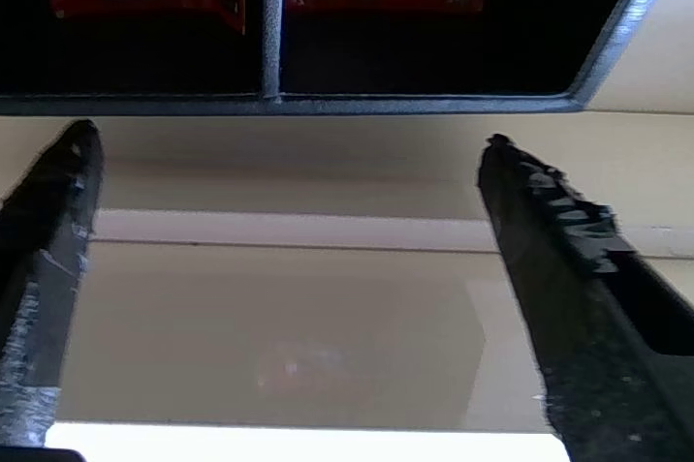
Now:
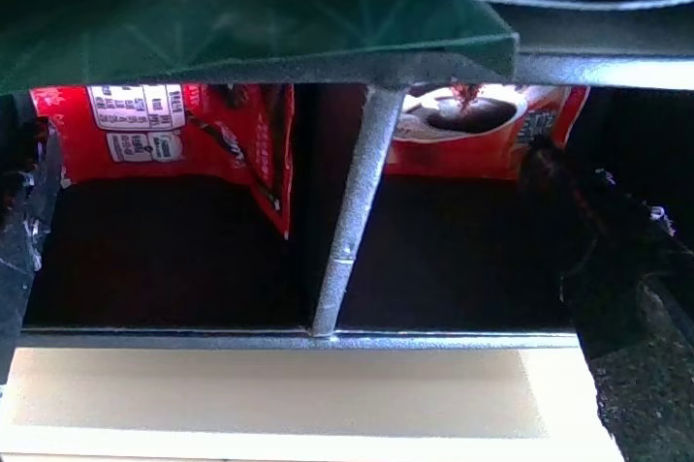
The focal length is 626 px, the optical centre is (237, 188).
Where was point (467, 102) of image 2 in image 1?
out of view
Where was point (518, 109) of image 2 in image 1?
out of view
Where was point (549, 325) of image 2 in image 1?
[463, 99]
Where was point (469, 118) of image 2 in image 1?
out of view
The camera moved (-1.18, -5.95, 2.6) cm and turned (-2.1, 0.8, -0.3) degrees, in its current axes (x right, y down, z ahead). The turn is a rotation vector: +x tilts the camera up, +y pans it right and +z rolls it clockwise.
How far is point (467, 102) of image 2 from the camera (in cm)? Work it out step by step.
Match in image 1: out of view, so can't triangulate
Estimated depth: about 14.9 cm
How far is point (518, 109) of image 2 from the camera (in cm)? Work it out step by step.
Match in image 1: out of view, so can't triangulate
Estimated depth: about 15.1 cm
